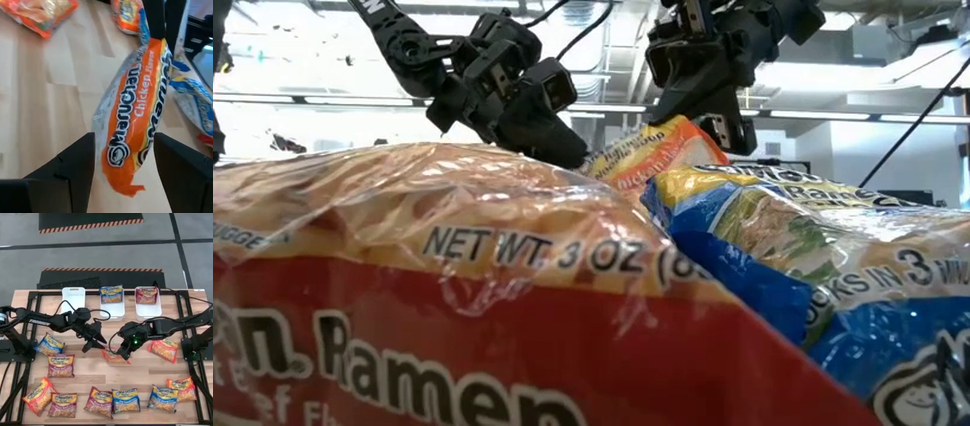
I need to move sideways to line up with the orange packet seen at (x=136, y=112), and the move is 0.7 centimetres right.
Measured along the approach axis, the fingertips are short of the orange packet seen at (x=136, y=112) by 1.1 centimetres.
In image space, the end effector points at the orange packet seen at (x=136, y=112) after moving up.
